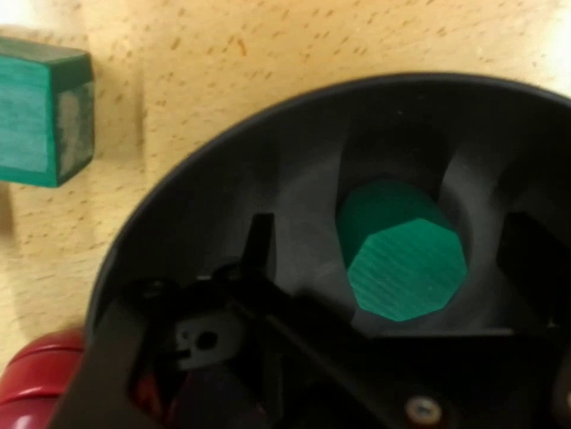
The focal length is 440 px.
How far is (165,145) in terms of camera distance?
163 mm

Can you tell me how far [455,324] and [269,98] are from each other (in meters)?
0.124

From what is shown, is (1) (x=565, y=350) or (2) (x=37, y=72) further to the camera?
(2) (x=37, y=72)

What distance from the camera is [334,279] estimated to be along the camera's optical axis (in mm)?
185

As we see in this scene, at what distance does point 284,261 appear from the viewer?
0.181 m

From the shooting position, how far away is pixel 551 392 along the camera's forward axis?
0.067 m

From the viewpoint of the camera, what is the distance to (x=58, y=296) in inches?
7.60

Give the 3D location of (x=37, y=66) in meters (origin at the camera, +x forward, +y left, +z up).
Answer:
(0.125, 0.067, 0.040)

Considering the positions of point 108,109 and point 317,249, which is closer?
point 108,109

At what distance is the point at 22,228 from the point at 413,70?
0.160 m

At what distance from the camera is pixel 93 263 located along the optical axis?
0.186 meters

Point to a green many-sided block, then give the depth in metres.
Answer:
(407, 271), 0.136 metres

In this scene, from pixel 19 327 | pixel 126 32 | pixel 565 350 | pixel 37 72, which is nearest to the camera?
pixel 565 350

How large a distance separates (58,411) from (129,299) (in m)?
0.033

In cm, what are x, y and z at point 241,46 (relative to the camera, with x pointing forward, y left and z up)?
(14.7, 1.4, 5.6)

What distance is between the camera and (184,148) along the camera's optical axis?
163 millimetres

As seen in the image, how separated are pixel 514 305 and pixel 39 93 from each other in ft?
0.616

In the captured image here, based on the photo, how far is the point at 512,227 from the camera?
0.461ft
